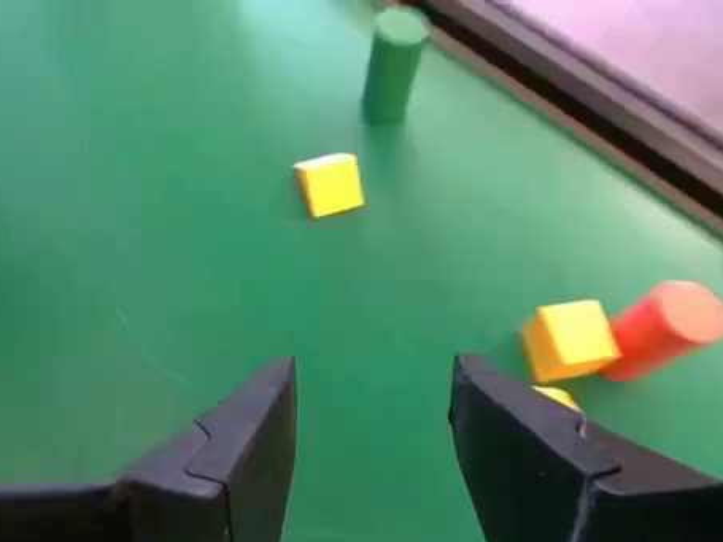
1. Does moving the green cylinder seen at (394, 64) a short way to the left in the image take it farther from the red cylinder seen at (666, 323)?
yes
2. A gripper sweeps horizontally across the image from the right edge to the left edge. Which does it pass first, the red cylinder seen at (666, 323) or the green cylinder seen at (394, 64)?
the red cylinder
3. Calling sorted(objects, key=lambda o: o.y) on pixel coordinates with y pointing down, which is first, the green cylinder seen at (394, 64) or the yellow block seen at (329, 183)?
the green cylinder
